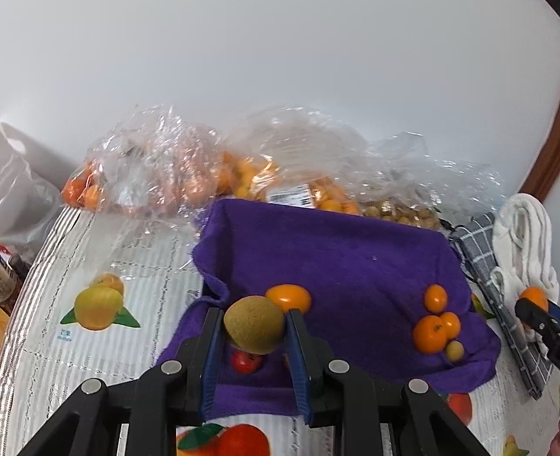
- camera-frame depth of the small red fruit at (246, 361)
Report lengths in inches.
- About 7.5 inches.
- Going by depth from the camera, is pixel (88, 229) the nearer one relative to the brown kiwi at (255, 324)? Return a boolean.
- false
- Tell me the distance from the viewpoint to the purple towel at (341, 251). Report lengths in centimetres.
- It's about 32.4 centimetres away.
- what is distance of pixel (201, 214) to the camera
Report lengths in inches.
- It's 11.3 inches away.
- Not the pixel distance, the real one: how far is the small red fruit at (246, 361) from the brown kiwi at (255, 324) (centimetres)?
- It comes to 10.6 centimetres.
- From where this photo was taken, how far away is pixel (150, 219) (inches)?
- I'd estimate 11.3 inches.
